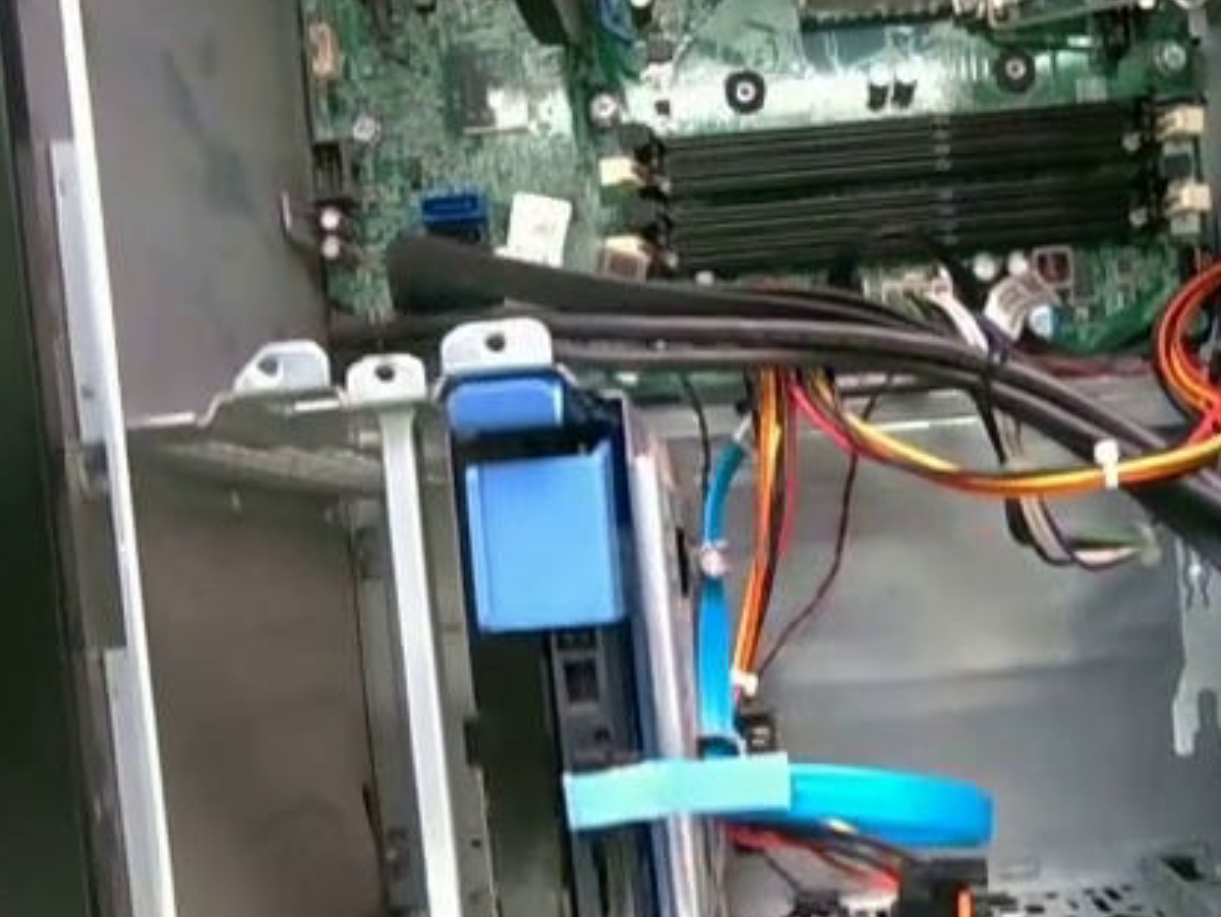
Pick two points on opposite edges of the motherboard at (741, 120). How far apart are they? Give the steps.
Actual size ≈ 24.0 cm
Edges: (314, 120), (1198, 120)
Size in the image = 1198 - 314 = 884 px
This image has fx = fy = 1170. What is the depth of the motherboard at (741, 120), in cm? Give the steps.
Depth = focal length * actual size / size in the image = 1170 * 24.0 / 884 = 31.8 cm
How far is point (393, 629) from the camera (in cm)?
33.9
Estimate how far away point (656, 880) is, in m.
0.198
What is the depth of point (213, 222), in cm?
26.2
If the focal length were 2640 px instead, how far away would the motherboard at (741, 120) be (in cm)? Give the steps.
Depth = focal length * actual size / size in the image = 2640 * 24.0 / 884 = 71.7 cm
